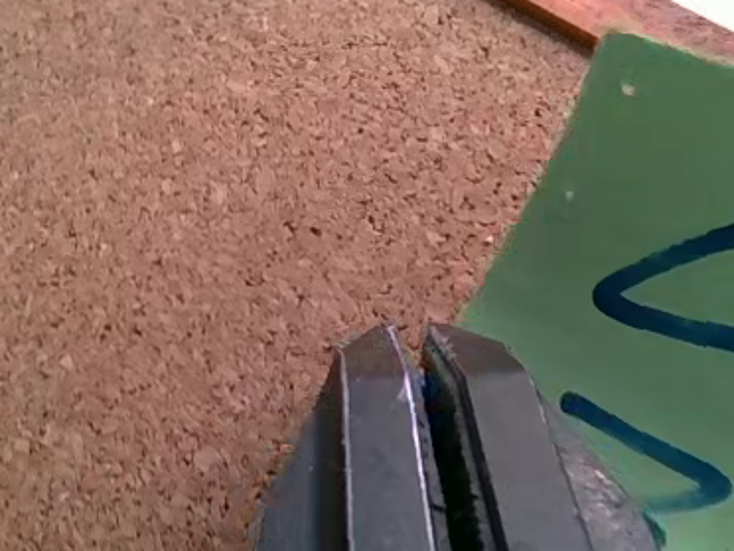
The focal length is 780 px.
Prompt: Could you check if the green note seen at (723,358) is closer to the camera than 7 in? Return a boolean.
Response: True

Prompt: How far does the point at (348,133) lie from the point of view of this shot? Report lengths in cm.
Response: About 13.6 cm

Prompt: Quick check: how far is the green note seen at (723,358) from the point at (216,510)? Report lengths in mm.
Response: About 66 mm

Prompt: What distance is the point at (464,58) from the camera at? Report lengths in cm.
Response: About 14.6 cm

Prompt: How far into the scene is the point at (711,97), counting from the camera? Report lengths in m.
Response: About 0.095 m

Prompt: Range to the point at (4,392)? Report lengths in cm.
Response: About 10.9 cm

